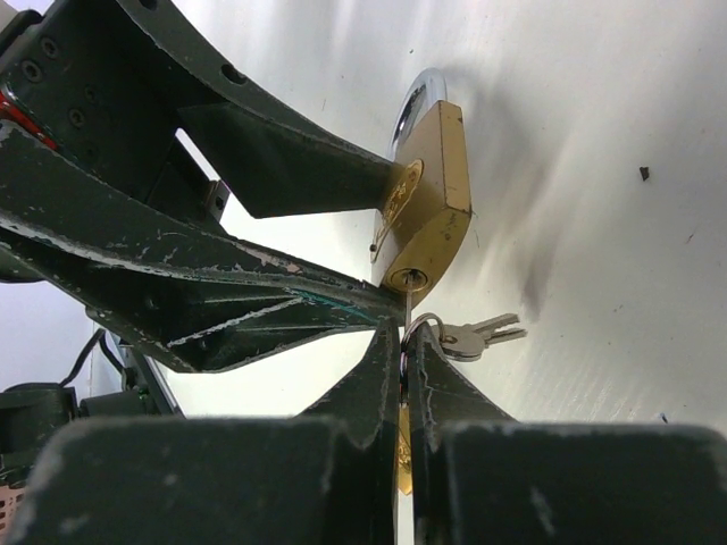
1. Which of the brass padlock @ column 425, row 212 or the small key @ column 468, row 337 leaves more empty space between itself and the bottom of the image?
The brass padlock.
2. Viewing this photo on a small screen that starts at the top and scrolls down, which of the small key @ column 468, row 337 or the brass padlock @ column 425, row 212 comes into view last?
The small key.
